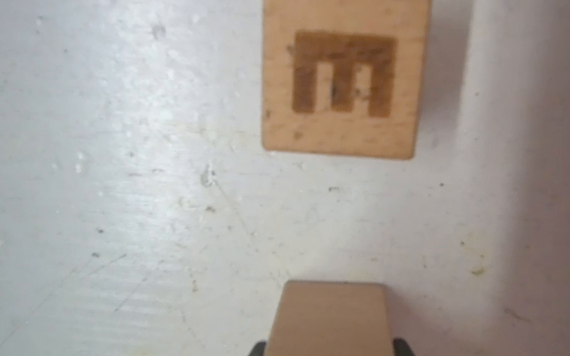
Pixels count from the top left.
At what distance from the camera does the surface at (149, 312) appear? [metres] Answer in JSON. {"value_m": 0.122}
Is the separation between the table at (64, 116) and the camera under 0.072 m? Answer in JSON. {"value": false}
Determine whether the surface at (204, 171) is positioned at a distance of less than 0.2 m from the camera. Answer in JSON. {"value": true}
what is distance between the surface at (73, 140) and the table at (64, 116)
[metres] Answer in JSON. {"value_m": 0.007}
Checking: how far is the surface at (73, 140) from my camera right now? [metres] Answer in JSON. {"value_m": 0.109}
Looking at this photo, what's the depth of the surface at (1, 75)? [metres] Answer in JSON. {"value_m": 0.107}
